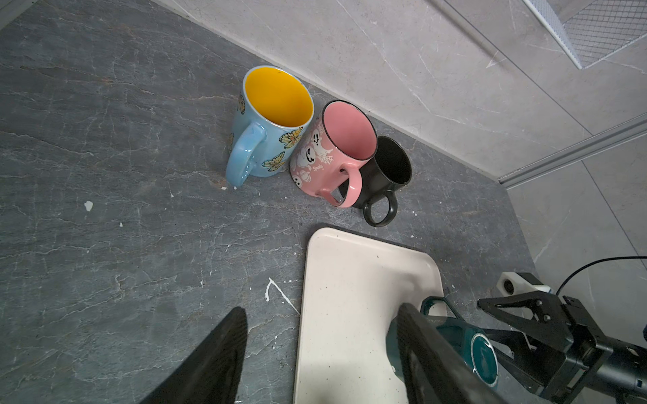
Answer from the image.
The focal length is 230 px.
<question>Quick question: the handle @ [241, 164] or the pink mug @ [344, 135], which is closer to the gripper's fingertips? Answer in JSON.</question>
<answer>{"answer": "handle"}</answer>
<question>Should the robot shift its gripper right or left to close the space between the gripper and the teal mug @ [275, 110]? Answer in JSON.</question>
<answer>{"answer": "left"}</answer>
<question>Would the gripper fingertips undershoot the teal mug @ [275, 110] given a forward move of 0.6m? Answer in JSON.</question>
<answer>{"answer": false}</answer>
